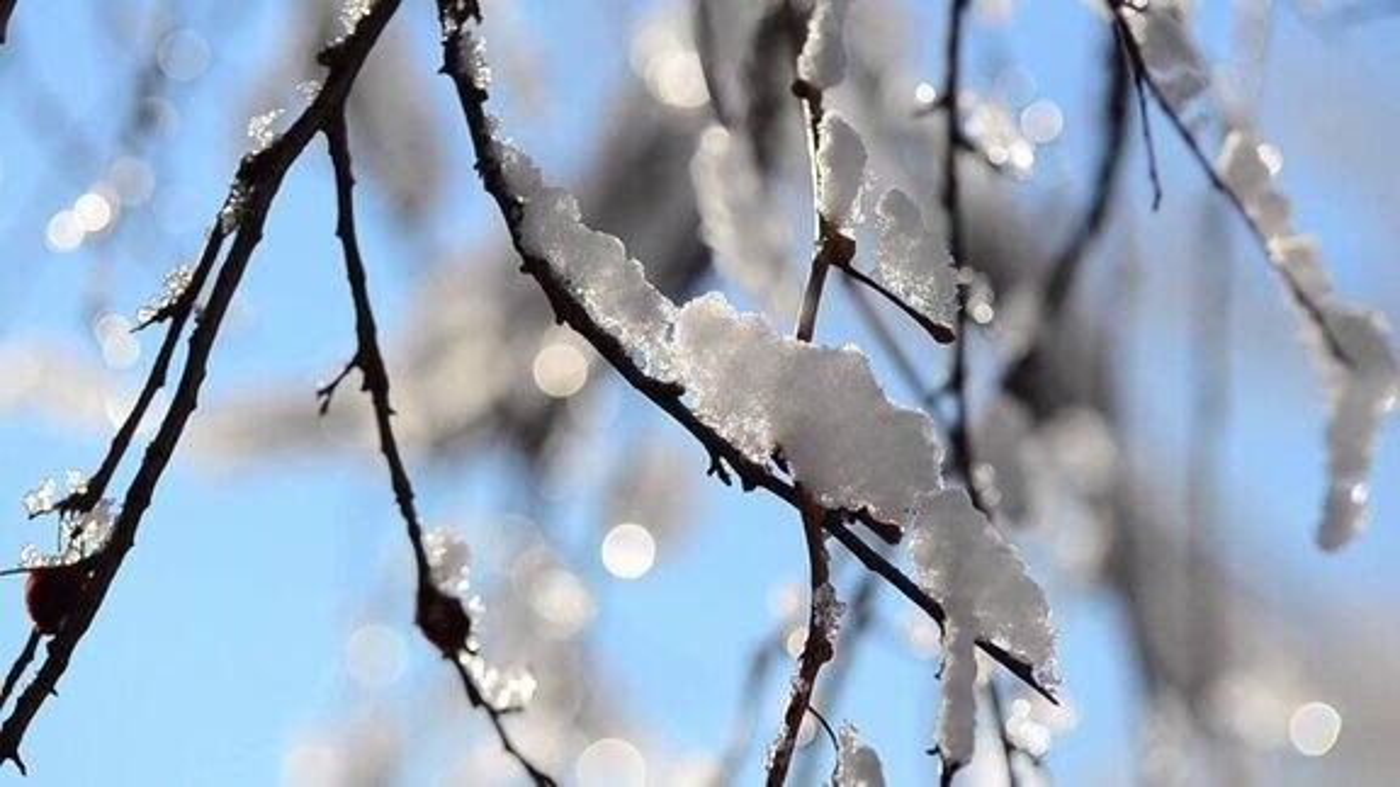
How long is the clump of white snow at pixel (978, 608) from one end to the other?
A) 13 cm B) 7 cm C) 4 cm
C
